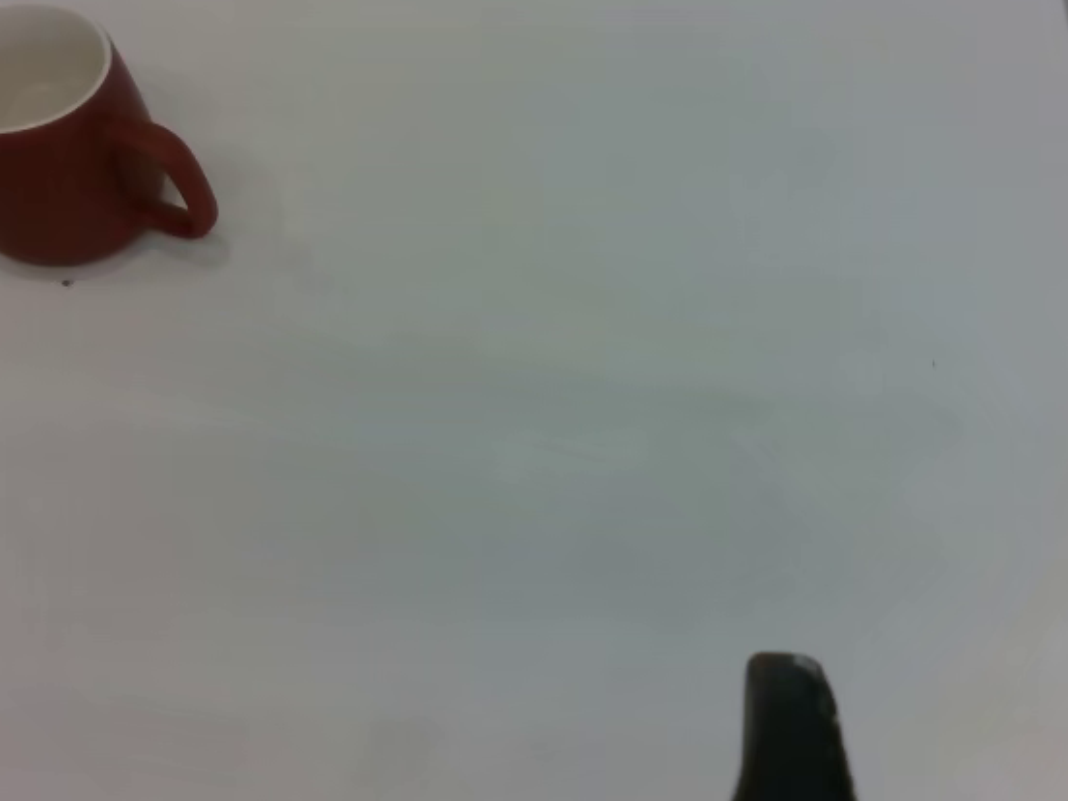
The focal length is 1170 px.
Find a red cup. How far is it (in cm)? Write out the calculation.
Pixel: (78, 157)
Edge pixels: (101, 29), (101, 258)
Span in pixels = 258 − 29 = 229 px
Physical span ≈ 10.4 cm
Depth = focal length × physical span ÷ span in pixels = 1170 × 10.4 ÷ 229 = 53.1 cm
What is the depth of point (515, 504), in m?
0.51
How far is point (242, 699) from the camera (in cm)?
46.3
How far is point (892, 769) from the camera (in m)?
0.47
